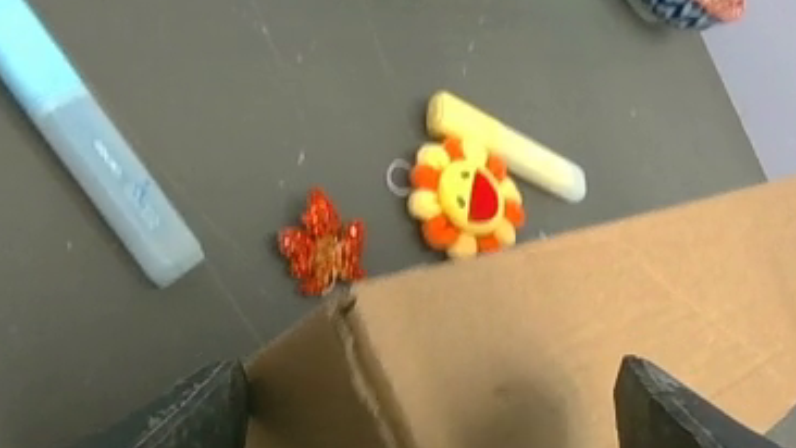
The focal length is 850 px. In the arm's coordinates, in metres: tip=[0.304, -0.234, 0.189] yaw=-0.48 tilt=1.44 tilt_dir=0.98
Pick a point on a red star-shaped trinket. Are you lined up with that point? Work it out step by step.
Red star-shaped trinket: at (320, 249)
Spot straight below the gripper: (427, 380)
Error right in the image ≈ 0.070 m (measured parallel to the ground, though from here the point appears left of the landing spot)
Error up in the image ≈ 0.132 m
Image right, in the arm's axes = (cos(yaw), sin(yaw)) = (cos(-0.48), sin(-0.48)) = (0.887, -0.462)
Image up, in the arm's axes = (-sin(yaw), cos(yaw)) = (0.462, 0.887)
Move = error right × image right + error up × image up = 0.070 × (0.887, -0.462) + 0.132 × (0.462, 0.887) = (0.123, 0.085) m
New position = tip + move = (0.304, -0.234) + (0.123, 0.085) = (0.427, -0.149) m
Length of the move = √(0.123² + 0.085²) = 0.150 m
Lined up (within 0.02 m)? 0.150 ≥ 0.02, so no
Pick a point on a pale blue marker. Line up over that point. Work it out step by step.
Pale blue marker: at (3, 25)
Spot straight below the gripper: (427, 380)
Error right in the image ≈ -0.071 m
Error up in the image ≈ 0.160 m
Image right, in the arm's axes = (cos(yaw), sin(yaw)) = (cos(-0.48), sin(-0.48)) = (0.887, -0.462)
Image up, in the arm's axes = (-sin(yaw), cos(yaw)) = (0.462, 0.887)
Move = error right × image right + error up × image up = -0.071 × (0.887, -0.462) + 0.160 × (0.462, 0.887) = (0.011, 0.175) m
New position = tip + move = (0.304, -0.234) + (0.011, 0.175) = (0.315, -0.059) m
Length of the move = √(0.011² + 0.175²) = 0.175 m
Lined up to begin with (within 0.02 m)? 0.175 ≥ 0.02, so no
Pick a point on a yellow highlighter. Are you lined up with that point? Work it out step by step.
Yellow highlighter: at (451, 116)
Spot straight below the gripper: (427, 380)
Error right in the image ≈ 0.132 m
Error up in the image ≈ 0.230 m
Image right, in the arm's axes = (cos(yaw), sin(yaw)) = (cos(-0.48), sin(-0.48)) = (0.887, -0.462)
Image up, in the arm's axes = (-sin(yaw), cos(yaw)) = (0.462, 0.887)
Move = error right × image right + error up × image up = 0.132 × (0.887, -0.462) + 0.230 × (0.462, 0.887) = (0.223, 0.143) m
New position = tip + move = (0.304, -0.234) + (0.223, 0.143) = (0.527, -0.091) m
Length of the move = √(0.223² + 0.143²) = 0.265 m
Lined up (within 0.02 m)? 0.265 ≥ 0.02, so no
